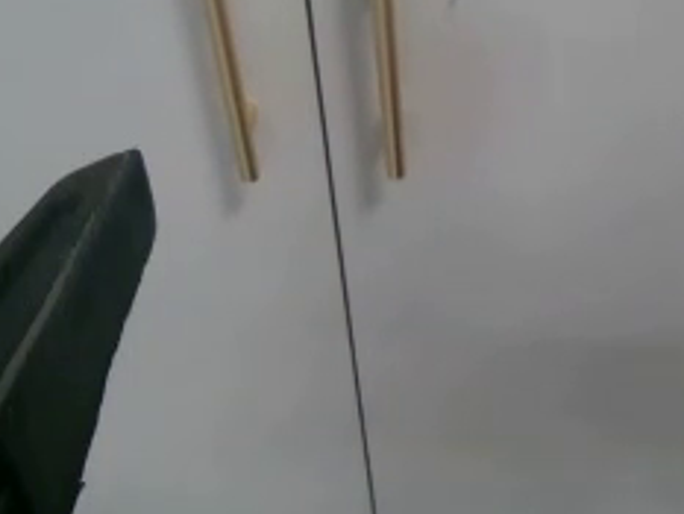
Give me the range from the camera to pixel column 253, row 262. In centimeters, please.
Its depth is about 57.3 centimeters.
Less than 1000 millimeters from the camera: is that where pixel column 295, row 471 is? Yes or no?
yes
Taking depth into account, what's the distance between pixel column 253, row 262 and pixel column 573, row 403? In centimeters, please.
Best guess: 25.3 centimeters.
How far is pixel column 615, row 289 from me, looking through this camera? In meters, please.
Looks like 0.581 meters.
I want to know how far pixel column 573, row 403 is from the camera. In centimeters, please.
Roughly 66.3 centimeters.
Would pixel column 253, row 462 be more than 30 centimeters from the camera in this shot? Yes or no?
yes
